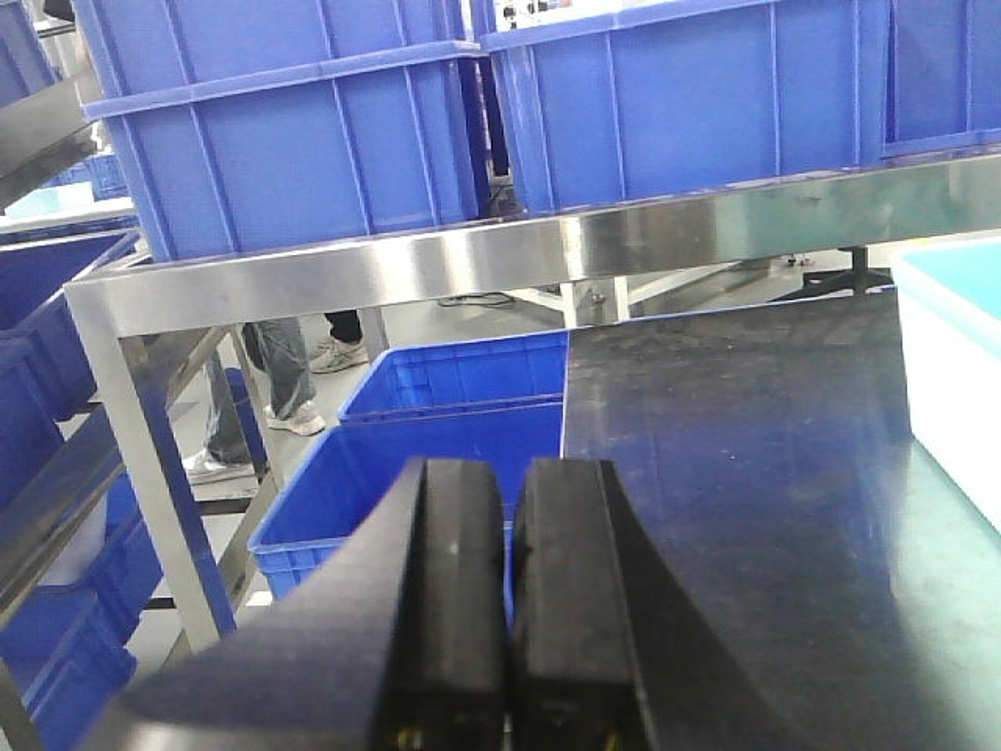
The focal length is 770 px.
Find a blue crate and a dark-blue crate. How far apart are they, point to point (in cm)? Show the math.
Blue crate: at (349, 147), depth ≈ 69.3 cm
Dark-blue crate: at (68, 664), depth ≈ 108.9 cm
Gap across the image ≈ 77.7 cm
Depth gap = 108.9 − 69.3 = 39.6 cm
Distance = √(gap across the image² + depth gap²) = √(77.7² + 39.6²) = 87.2 cm
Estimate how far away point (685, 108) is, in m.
0.680
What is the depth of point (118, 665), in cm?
120.3
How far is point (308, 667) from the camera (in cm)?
6.7
